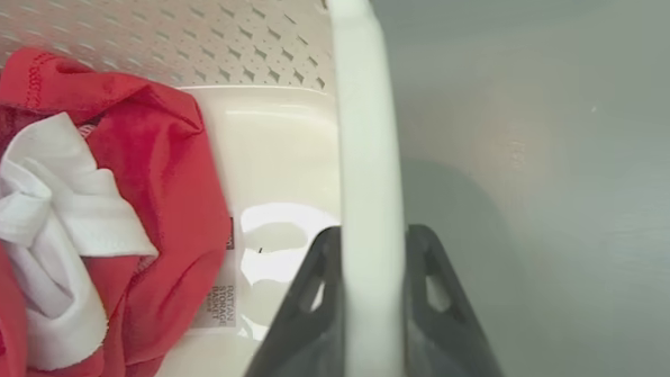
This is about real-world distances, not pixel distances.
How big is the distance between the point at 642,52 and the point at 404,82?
0.15 m

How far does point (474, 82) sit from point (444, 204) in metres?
0.08

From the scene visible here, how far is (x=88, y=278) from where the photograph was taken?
205 mm

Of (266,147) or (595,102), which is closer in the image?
(266,147)

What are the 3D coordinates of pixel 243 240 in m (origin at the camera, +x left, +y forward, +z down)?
(0.040, 0.251, 0.023)

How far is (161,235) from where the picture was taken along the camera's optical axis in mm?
234

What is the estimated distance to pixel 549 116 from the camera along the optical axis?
34.3cm

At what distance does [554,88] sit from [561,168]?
5.2 centimetres

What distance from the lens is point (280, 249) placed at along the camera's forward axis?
24.7 centimetres

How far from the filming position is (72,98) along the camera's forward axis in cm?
24.0

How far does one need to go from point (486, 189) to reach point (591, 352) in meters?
0.12

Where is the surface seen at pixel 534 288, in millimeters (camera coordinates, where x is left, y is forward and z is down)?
(-124, 329, 62)

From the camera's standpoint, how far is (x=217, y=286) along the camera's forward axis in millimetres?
249

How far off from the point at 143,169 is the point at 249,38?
72 millimetres

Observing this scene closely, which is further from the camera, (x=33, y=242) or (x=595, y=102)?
(x=595, y=102)

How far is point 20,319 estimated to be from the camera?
0.624 ft

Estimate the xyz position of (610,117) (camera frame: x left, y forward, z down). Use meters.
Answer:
(-0.171, 0.330, -0.045)

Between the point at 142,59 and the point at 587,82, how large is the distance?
10.10 inches

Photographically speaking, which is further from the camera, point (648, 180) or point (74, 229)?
point (648, 180)

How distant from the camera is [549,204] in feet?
1.10

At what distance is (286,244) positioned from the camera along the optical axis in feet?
0.81
